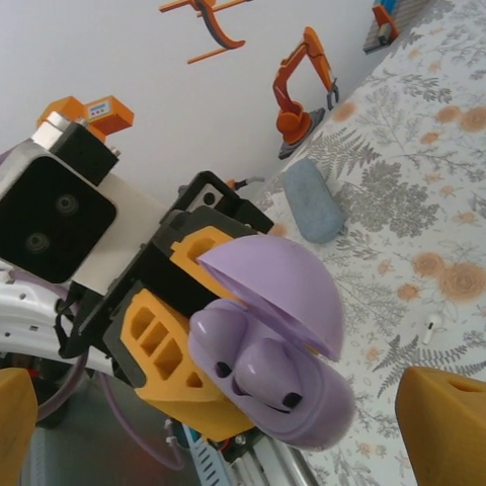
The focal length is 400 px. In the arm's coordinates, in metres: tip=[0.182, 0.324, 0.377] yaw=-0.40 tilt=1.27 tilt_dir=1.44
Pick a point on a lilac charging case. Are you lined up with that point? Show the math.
Lilac charging case: pixel (286, 289)
Spot straight below the gripper: (228, 392)
Gap right in the image ~ 0.025 m
Gap up in the image ~ 0.013 m
Image right, in the arm's axes = (cos(yaw), sin(yaw)) = (cos(-0.40), sin(-0.40)) = (0.921, -0.389)
Image up, in the arm's axes = (-sin(yaw), cos(yaw)) = (0.389, 0.921)
Move = gap right * image right + gap up * image up = 0.025 * (0.921, -0.389) + 0.013 * (0.389, 0.921) = (0.028, 0.002) m
Target = tip + move = (0.182, 0.324) + (0.028, 0.002) = (0.210, 0.326) m
Length of the move = sqrt(0.028**2 + 0.002**2) = 0.028 m
Lined up (within 0.02 m)? 0.028 >= 0.02, so no
